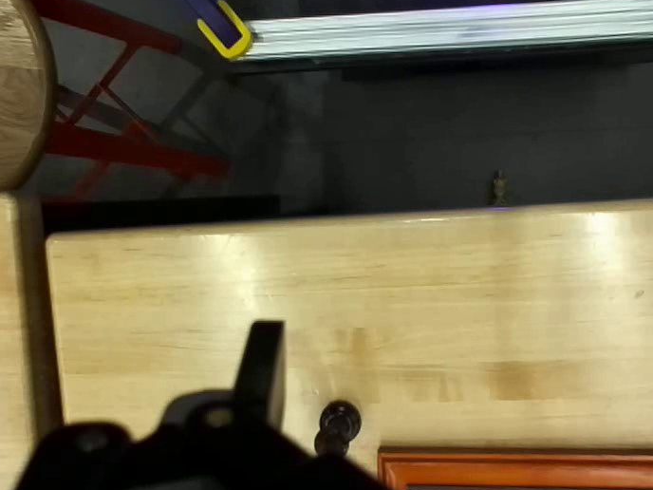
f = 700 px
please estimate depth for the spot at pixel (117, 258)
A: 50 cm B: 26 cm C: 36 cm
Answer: A: 50 cm
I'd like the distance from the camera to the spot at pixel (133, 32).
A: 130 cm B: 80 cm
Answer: A: 130 cm
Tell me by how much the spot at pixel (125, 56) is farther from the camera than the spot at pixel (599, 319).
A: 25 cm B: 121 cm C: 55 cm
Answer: B: 121 cm
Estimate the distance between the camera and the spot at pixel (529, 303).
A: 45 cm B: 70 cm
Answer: A: 45 cm
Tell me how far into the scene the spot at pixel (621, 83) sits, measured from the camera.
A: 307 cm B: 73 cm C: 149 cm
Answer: C: 149 cm
